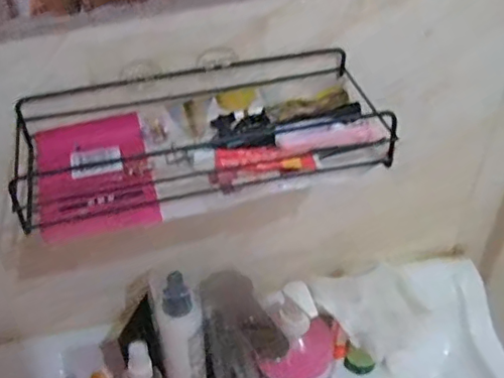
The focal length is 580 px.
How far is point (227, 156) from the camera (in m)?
0.413
